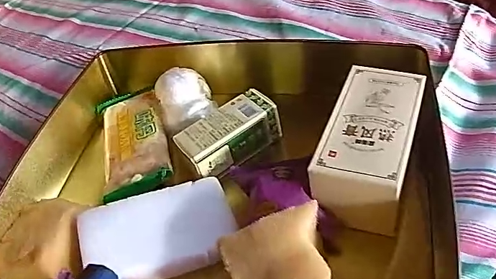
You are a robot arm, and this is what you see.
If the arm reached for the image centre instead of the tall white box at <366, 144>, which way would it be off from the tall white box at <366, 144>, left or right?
Left.

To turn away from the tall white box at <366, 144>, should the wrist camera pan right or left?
Left.

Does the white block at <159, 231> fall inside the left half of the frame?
Yes.

